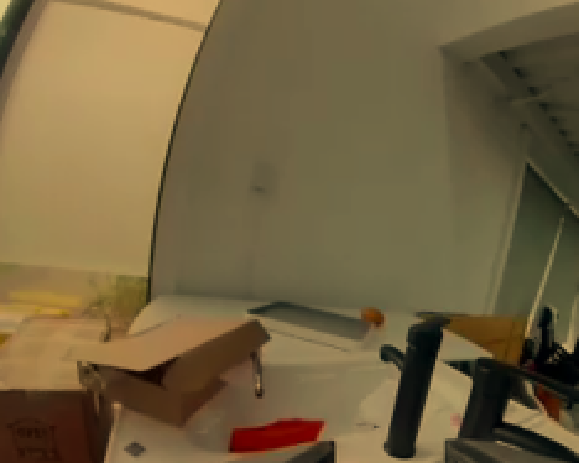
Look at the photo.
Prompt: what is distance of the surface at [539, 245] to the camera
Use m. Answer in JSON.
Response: {"result_m": 2.50}

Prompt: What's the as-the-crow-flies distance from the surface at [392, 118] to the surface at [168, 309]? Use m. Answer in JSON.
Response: {"result_m": 1.39}

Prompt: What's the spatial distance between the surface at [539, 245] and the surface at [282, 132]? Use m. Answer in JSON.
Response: {"result_m": 3.06}

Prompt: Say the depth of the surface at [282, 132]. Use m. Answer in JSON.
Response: {"result_m": 1.33}

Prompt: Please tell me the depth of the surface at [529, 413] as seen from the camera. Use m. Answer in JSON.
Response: {"result_m": 0.37}

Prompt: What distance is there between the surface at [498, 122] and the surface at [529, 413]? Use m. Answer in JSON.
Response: {"result_m": 2.23}

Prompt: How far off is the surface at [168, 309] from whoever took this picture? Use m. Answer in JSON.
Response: {"result_m": 0.97}

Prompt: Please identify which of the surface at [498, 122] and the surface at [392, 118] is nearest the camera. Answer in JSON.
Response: {"result": "surface at [392, 118]"}

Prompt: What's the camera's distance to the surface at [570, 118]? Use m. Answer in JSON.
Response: {"result_m": 1.81}

